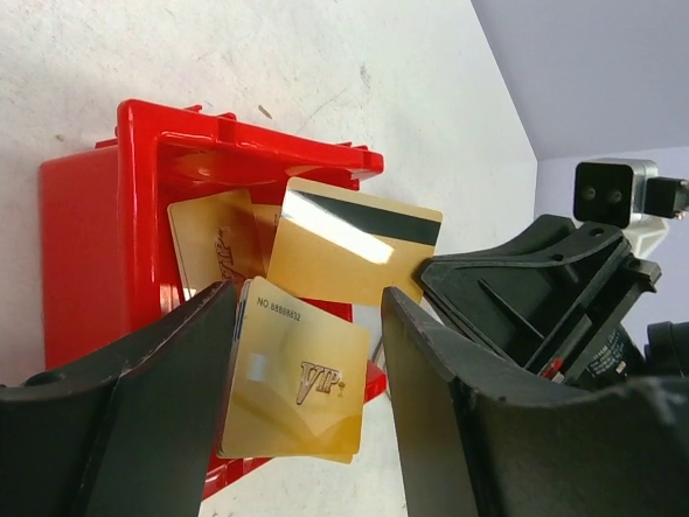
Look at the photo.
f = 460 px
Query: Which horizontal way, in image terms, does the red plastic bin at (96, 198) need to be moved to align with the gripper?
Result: Right.
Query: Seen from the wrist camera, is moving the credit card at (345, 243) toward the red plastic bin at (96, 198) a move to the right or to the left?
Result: Left.
